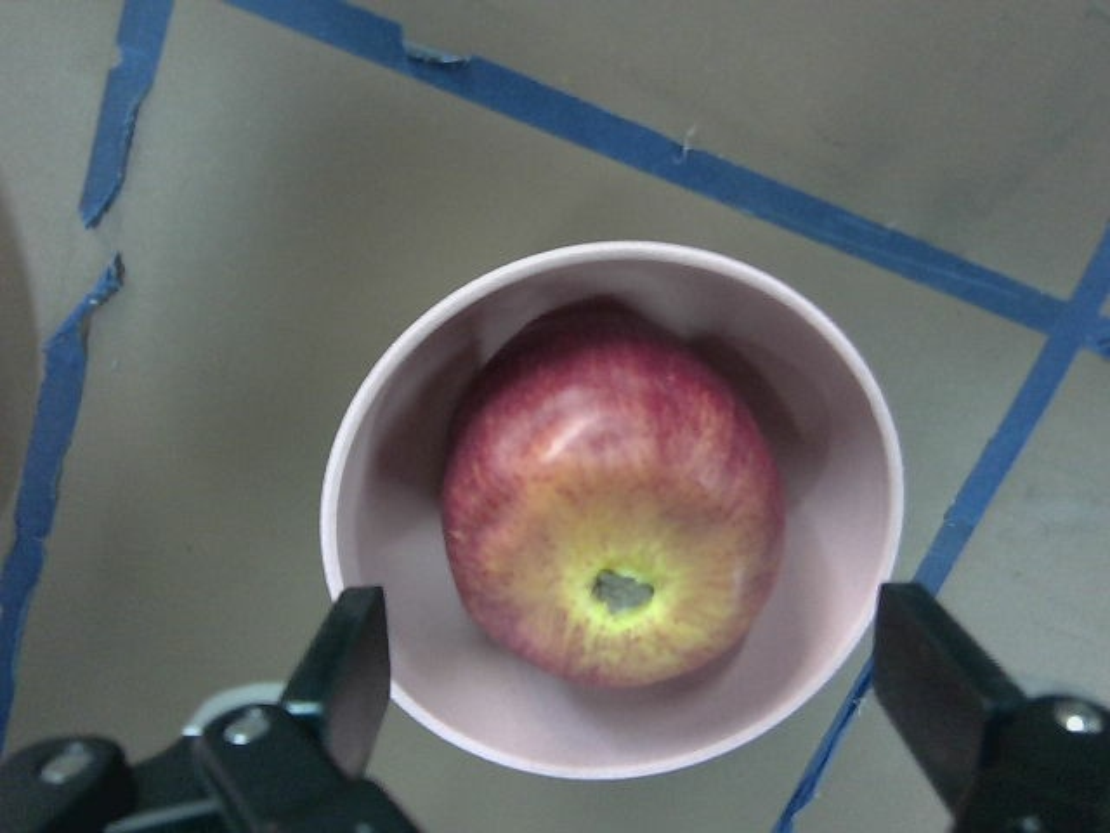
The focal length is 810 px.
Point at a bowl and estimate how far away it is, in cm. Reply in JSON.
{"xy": [810, 391], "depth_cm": 18.3}
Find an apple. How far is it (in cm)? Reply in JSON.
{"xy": [611, 495], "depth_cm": 14.6}
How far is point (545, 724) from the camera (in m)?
0.189
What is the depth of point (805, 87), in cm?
19.4
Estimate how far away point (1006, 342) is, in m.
0.216
